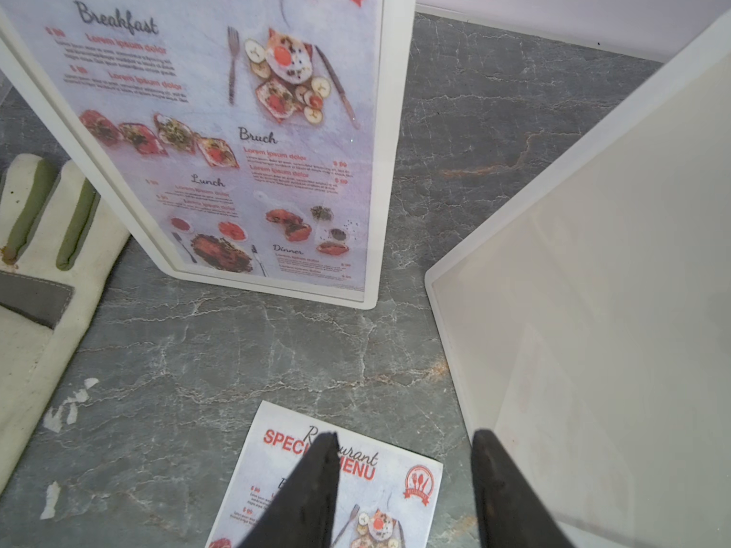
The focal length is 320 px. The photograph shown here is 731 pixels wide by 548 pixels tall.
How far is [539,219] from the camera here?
15.3 cm

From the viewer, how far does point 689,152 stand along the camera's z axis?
0.094 metres

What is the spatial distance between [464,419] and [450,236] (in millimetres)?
143

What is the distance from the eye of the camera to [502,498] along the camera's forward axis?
0.067 meters

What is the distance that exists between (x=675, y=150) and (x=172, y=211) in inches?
9.71

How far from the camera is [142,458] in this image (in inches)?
9.47

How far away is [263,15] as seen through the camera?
112 millimetres

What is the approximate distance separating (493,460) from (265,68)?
0.472ft

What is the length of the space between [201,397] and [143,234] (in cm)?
11.5

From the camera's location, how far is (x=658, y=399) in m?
0.114

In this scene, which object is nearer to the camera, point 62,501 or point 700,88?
point 700,88

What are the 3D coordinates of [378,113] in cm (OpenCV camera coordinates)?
(0.6, -6.1, 13.0)

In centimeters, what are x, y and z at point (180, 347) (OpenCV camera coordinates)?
(-13.8, 5.2, 26.1)

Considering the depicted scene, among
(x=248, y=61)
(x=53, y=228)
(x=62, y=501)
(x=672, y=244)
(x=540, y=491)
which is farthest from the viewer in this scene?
(x=53, y=228)

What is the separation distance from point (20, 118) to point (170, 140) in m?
0.273

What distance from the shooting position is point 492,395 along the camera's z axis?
8.15 inches

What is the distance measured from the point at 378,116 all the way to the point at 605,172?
94 millimetres

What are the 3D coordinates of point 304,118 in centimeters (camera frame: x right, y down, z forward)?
(-2.5, -6.2, 13.9)

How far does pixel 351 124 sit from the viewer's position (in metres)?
0.137

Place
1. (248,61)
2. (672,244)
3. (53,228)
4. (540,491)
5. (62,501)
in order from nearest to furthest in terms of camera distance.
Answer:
(672,244), (248,61), (540,491), (62,501), (53,228)

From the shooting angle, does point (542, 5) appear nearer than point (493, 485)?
No

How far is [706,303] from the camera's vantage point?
9.5 centimetres

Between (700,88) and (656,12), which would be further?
(656,12)
